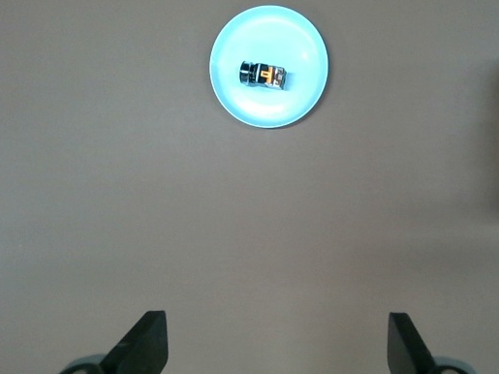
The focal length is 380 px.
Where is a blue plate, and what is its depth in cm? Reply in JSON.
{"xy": [273, 36], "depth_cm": 58.5}
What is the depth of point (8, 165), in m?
0.646
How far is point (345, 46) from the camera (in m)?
0.586
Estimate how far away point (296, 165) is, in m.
0.610
